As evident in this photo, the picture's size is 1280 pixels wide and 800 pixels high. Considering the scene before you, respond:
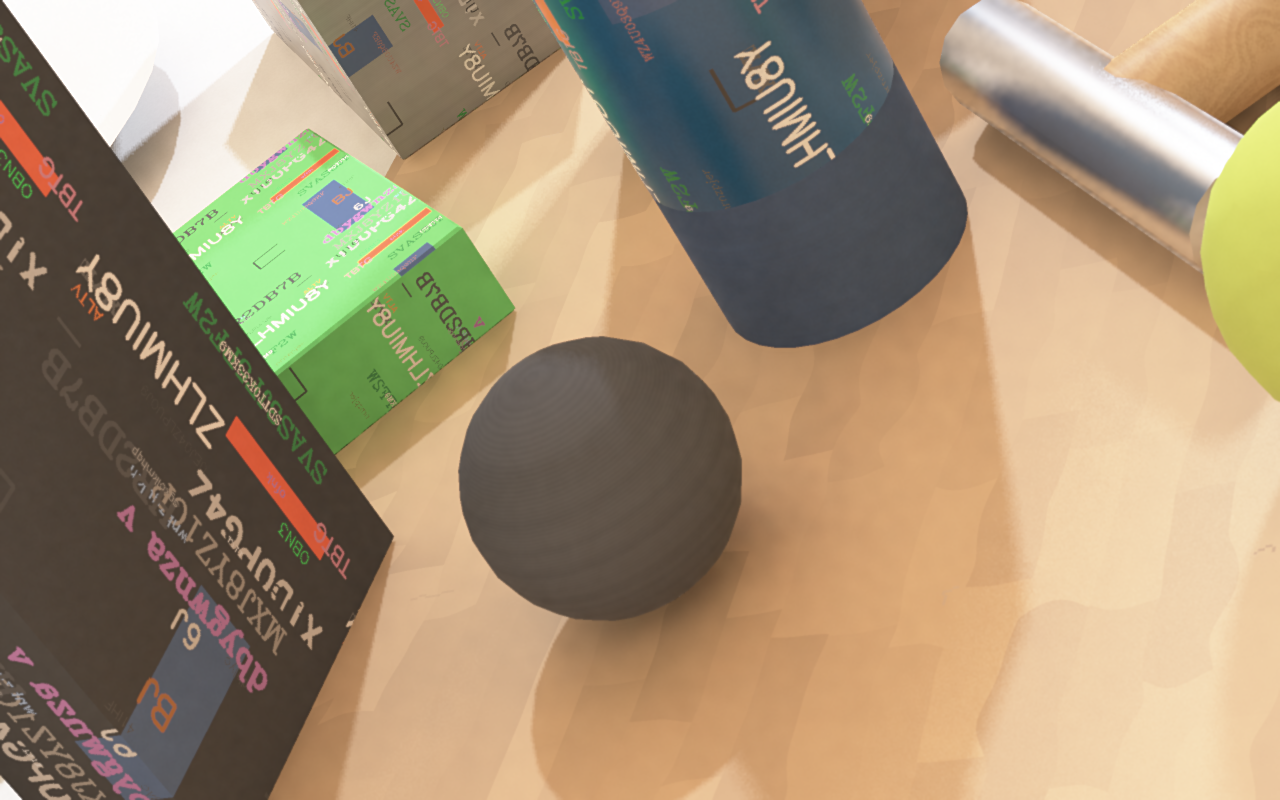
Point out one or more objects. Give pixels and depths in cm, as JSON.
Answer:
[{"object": "ball", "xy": [600, 478], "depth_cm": 55.3}]

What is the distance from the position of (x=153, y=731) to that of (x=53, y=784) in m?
0.028

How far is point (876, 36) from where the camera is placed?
61.9 centimetres

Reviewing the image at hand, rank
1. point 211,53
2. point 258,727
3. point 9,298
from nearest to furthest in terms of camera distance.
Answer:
point 9,298
point 258,727
point 211,53

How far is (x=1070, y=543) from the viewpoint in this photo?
1.785 feet

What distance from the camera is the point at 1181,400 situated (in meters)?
0.560

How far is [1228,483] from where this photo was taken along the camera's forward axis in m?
0.535

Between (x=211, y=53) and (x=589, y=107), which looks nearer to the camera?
(x=589, y=107)

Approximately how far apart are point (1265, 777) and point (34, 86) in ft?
0.899

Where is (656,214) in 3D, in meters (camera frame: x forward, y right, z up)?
(0.707, 0.004, 0.045)

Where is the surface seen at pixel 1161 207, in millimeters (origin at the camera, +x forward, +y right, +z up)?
(574, 103, 38)

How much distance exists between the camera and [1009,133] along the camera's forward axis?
0.636 meters

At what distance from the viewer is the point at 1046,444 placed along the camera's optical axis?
0.569 meters

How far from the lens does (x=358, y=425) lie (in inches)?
27.35

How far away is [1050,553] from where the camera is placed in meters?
0.545

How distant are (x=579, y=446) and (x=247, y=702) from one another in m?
0.101

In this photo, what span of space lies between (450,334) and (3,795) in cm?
15.0
